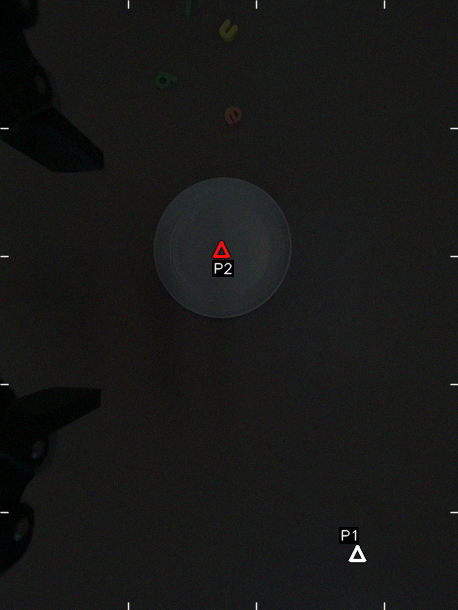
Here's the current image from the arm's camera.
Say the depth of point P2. 0.544 metres
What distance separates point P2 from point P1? 0.477 metres
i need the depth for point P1 0.520 metres
